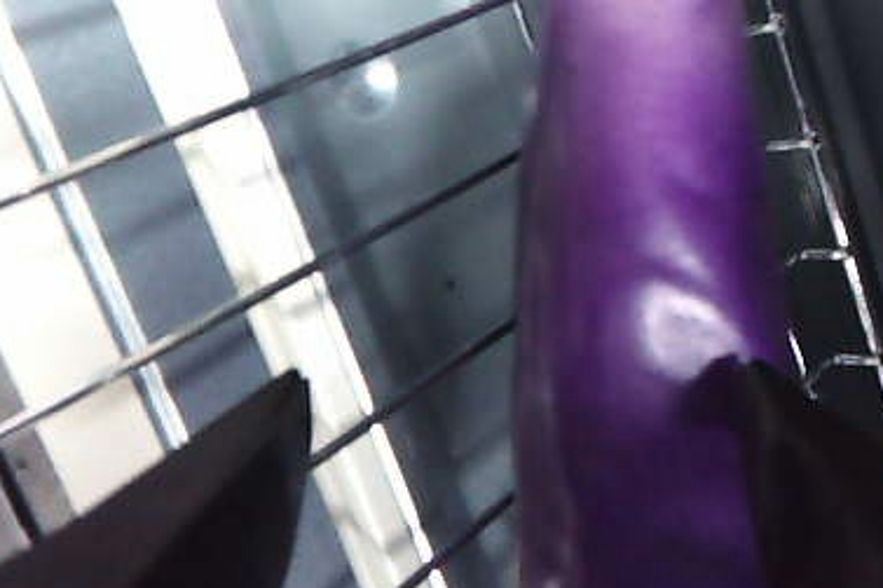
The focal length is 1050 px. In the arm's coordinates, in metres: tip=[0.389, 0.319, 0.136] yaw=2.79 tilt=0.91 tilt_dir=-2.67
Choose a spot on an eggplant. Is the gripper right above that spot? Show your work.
Eggplant: pixel (656, 387)
Going straight down, the gripper lands at: (530, 400)
Offset right in the picture ~ 0.005 m
Offset up in the picture ~ 0.001 m
Picture right, in the arm's axes = (cos(yaw), sin(yaw)) = (cos(2.79), sin(2.79)) = (-0.939, 0.344)
Picture up, in the arm's axes = (-sin(yaw), cos(yaw)) = (-0.344, -0.939)
Move = offset right * picture right + offset up * picture up = 0.005 * (-0.939, 0.344) + 0.001 * (-0.344, -0.939) = (-0.005, 0.001) m
New position = tip + move = (0.389, 0.319) + (-0.005, 0.001) = (0.384, 0.320) m
Length of the move = sqrt((-0.005)**2 + 0.001**2) = 0.005 m
Lined up (within 0.02 m)? 0.005 < 0.02, so yes
